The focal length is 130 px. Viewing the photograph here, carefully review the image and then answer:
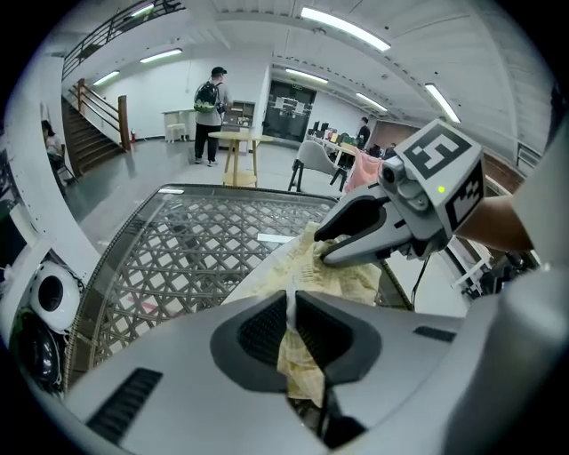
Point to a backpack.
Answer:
[210,92]

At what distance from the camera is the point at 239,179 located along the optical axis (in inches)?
52.83

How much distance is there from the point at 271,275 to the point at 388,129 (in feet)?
21.840

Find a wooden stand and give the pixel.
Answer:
(234, 145)

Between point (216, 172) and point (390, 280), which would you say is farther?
point (216, 172)

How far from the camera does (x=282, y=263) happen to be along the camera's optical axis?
21.7 centimetres

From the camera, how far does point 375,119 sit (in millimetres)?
4306

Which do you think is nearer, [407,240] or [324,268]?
[407,240]

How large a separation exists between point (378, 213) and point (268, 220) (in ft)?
0.812

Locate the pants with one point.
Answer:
[334, 275]

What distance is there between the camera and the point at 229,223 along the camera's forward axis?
29.8 cm

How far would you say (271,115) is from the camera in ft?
14.792

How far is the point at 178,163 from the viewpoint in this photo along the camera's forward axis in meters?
1.899

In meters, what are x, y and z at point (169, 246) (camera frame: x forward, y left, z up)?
(0.211, 0.228, -0.039)

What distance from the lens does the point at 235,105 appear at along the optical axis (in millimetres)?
2452

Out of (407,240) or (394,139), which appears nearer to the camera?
(407,240)

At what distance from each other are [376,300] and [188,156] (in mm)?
3233

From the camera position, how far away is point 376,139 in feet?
14.558

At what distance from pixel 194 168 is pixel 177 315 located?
2616mm

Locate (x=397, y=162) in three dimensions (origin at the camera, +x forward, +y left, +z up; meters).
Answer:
(0.105, -0.112, 0.065)
